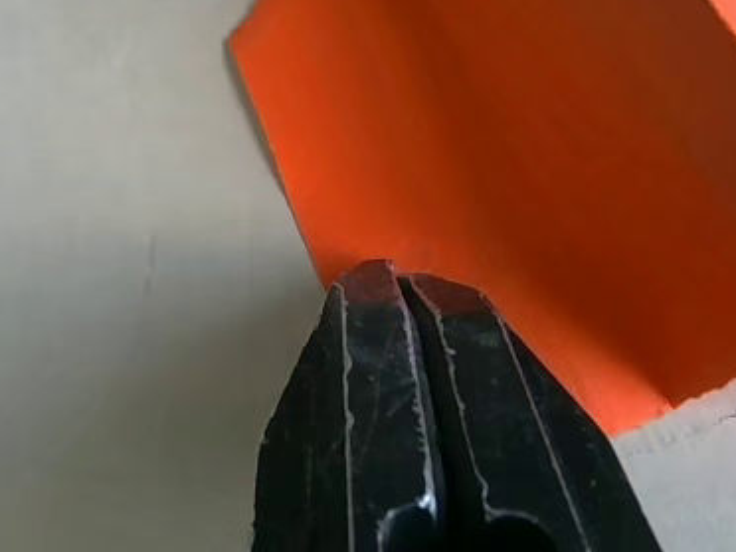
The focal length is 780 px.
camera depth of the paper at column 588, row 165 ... 9.7 cm
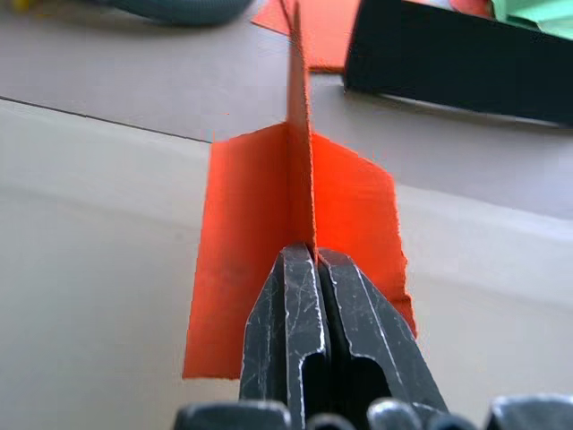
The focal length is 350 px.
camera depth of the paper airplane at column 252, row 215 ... 11.9 cm
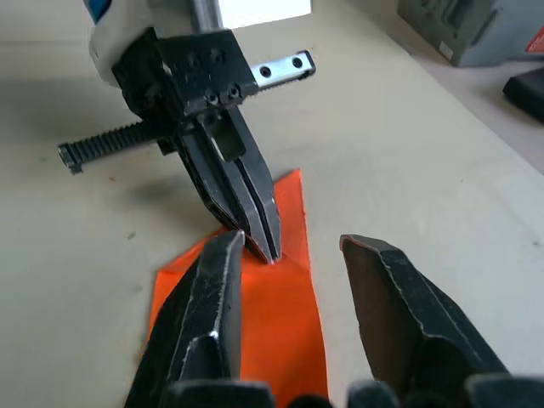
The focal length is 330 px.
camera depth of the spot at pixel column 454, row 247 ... 19.0 cm
